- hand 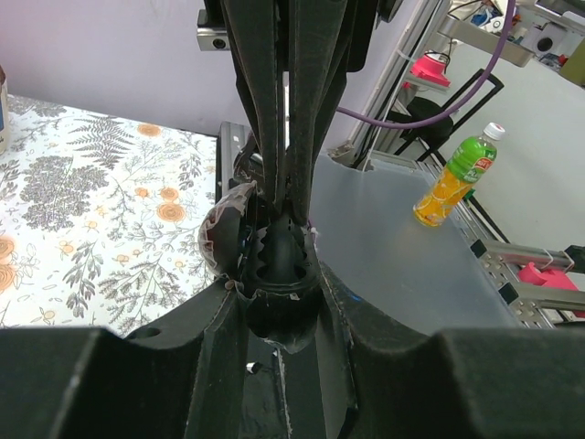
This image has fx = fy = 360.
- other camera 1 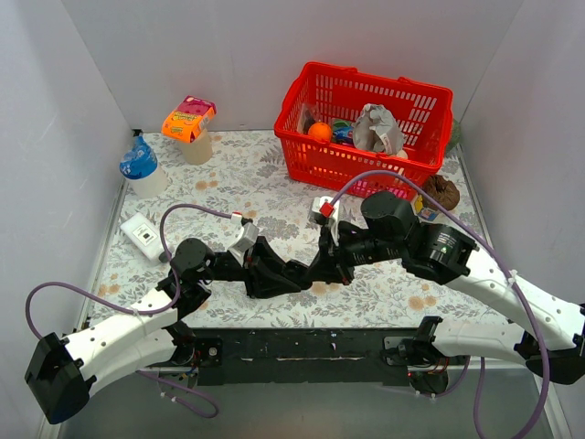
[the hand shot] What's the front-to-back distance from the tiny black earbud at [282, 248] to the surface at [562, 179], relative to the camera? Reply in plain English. By about 1868 mm.
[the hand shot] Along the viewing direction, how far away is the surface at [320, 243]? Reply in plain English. Roughly 584 mm.
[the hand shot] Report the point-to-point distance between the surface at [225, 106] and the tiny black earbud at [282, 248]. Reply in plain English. Close to 655 mm.
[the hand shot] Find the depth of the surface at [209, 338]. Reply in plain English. Around 69 mm.
